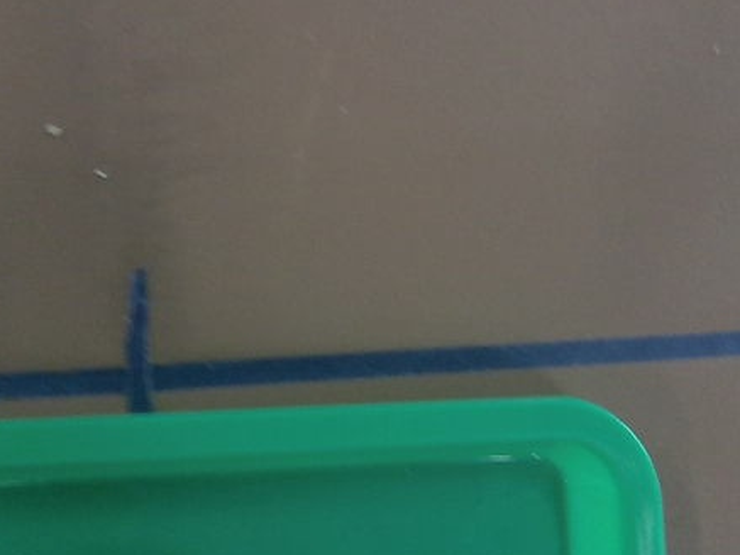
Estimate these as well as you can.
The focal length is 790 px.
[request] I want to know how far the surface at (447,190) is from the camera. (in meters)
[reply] 0.288 meters
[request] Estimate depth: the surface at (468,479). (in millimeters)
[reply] 282 millimeters
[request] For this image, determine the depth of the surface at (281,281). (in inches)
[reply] 11.0 inches
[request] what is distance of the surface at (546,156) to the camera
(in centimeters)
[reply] 29.4 centimeters
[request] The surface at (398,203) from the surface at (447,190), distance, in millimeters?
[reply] 19 millimeters
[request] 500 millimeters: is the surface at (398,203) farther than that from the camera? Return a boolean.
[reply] False
